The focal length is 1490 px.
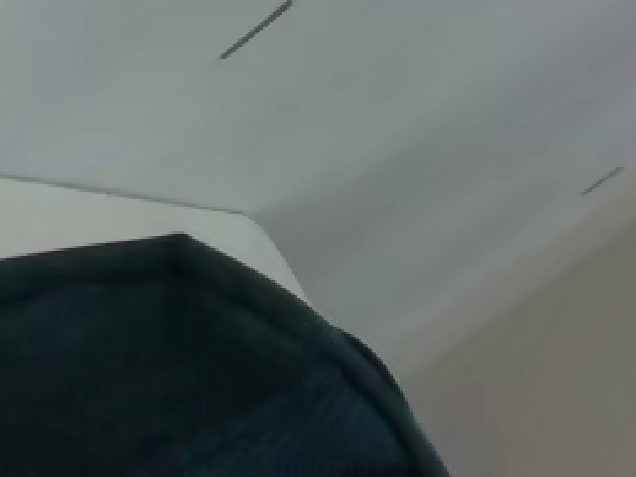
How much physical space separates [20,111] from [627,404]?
1153 mm

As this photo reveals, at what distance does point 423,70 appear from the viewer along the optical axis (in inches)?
33.42

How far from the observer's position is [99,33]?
595mm

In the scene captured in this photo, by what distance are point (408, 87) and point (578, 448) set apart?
900 millimetres

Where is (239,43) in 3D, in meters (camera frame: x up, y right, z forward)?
(0.089, -0.035, 0.681)

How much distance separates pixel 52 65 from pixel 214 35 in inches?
3.47

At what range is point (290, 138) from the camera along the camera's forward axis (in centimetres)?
83.5

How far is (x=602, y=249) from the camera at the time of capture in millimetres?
1679

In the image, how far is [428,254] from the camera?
50.14 inches

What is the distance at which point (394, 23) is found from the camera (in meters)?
0.761

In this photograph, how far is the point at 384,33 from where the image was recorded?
0.765 meters

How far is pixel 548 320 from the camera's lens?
5.583 feet

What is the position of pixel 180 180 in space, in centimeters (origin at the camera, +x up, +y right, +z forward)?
(3.1, -7.3, 80.1)

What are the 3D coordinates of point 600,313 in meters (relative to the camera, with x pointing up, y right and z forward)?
(-0.079, 0.303, 1.679)

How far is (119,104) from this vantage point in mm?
669

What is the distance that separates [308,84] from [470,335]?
0.984m
